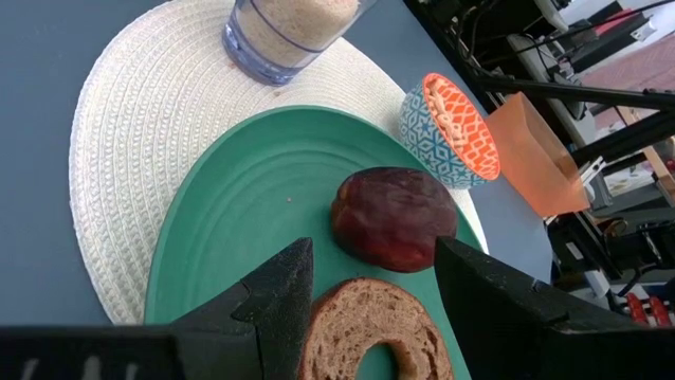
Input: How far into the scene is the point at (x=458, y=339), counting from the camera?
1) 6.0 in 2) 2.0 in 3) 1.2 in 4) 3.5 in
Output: 4)
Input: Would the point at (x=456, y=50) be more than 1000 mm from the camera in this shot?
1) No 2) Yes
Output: 1)
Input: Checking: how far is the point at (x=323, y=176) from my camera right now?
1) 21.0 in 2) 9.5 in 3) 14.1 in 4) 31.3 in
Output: 2)
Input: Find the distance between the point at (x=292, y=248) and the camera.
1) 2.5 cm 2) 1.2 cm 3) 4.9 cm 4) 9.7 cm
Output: 4)
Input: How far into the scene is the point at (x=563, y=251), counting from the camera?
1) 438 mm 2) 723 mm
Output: 2)
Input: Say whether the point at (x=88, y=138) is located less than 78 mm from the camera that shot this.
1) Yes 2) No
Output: 2)
